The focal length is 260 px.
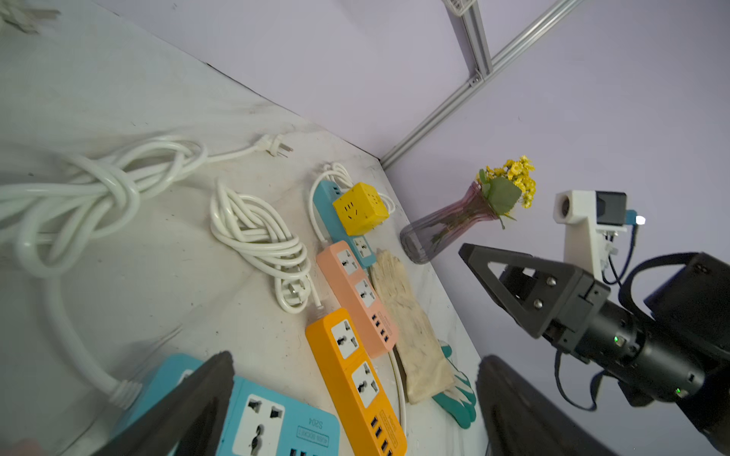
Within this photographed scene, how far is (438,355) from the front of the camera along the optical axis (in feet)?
1.521

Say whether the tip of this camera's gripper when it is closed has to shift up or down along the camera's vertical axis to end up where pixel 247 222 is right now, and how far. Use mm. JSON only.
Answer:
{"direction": "up", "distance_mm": 53}

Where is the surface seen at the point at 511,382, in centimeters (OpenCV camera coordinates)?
(4.7, 4.6, 8.0)

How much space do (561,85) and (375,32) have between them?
19.68 inches

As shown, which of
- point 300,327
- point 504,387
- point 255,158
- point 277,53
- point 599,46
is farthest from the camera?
point 599,46

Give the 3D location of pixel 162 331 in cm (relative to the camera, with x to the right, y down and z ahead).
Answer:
(-15.4, 7.8, 20.0)

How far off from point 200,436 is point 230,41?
18.99 inches

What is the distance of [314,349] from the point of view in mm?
291

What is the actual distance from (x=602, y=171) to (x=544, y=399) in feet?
2.447

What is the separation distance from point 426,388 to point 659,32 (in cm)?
84.3

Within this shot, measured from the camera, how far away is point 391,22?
1.606 feet

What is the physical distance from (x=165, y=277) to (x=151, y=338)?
48 mm

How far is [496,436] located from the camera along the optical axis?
8.6 cm

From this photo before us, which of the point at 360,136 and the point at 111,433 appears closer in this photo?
the point at 111,433

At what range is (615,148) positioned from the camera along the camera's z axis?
58.1 centimetres

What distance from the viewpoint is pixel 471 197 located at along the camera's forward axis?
58.3 centimetres

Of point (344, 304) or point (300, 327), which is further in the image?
point (344, 304)

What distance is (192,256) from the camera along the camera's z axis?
0.246m

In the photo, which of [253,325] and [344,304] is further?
[344,304]

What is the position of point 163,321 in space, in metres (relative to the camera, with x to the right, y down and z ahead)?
(-0.156, 0.072, 0.203)

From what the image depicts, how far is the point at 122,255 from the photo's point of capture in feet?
0.672

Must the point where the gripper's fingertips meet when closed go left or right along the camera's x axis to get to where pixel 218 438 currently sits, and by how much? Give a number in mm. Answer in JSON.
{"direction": "left", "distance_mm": 47}

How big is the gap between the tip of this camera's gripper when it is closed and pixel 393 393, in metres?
0.315

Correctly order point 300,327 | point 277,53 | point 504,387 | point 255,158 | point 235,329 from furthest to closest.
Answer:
point 277,53
point 255,158
point 300,327
point 235,329
point 504,387

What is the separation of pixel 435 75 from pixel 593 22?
379mm

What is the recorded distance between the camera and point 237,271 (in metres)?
0.274

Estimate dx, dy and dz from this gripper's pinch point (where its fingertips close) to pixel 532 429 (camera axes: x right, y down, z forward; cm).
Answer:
(4.9, 0.4, -2.4)
